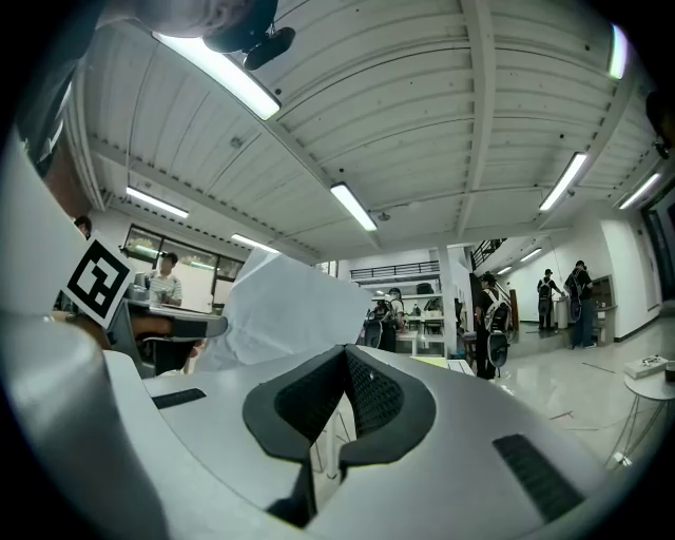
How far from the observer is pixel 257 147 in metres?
1.418

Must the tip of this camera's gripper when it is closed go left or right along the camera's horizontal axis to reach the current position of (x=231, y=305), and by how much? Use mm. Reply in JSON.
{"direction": "left", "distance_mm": 162}

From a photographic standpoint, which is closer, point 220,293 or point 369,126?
point 369,126

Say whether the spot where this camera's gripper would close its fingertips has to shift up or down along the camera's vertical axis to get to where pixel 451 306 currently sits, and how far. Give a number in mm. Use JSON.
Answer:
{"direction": "down", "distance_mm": 704}

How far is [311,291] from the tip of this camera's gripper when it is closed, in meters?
0.147

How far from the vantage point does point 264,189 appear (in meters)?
2.124

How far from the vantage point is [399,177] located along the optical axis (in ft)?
6.379

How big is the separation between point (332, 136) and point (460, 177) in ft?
5.818

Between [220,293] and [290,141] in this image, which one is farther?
[220,293]

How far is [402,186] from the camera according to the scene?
2091mm

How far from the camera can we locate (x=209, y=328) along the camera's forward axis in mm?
161

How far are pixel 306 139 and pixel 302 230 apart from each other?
216.1cm

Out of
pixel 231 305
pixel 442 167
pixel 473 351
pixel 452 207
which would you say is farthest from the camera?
pixel 452 207

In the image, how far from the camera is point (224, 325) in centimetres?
18.7

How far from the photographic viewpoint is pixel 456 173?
1.708 meters

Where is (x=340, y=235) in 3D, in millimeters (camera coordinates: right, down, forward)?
(-150, -770, 3684)

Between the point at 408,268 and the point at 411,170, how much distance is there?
22.113 ft

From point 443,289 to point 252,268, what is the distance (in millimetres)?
3496

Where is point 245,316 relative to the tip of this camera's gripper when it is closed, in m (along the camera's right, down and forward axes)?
(-0.141, 0.018, 0.097)

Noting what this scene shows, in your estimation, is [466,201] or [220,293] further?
[220,293]

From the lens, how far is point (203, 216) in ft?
8.656

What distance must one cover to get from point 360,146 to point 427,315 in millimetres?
2869

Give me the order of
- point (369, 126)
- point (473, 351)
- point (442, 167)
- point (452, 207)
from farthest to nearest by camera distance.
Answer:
point (452, 207) → point (473, 351) → point (442, 167) → point (369, 126)

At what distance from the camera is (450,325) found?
8.862 ft

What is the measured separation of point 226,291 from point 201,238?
5.561ft

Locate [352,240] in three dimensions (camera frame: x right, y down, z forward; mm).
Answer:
(158, -691, 3957)

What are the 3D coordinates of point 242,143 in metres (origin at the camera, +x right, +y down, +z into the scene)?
(-1.188, -1.417, 1.336)
